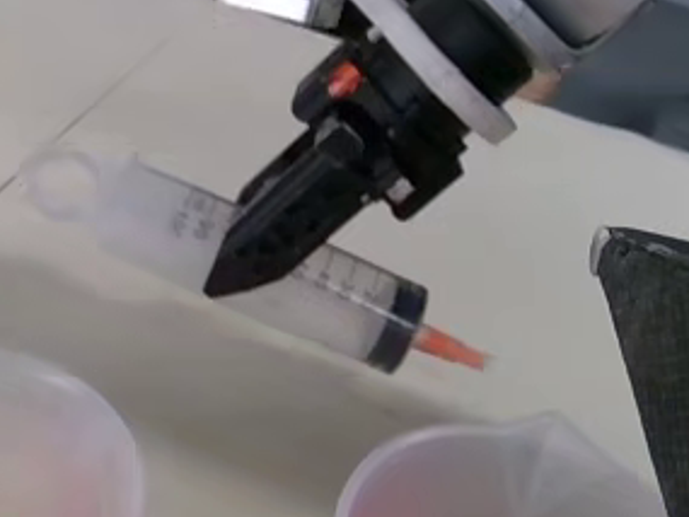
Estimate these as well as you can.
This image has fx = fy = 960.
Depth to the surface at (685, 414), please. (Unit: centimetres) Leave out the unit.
9.1
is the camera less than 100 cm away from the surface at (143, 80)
yes
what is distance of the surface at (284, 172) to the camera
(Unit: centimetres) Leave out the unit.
32.2
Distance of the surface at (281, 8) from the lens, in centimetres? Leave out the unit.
30.5
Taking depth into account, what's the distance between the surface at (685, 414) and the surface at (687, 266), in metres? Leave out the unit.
0.013
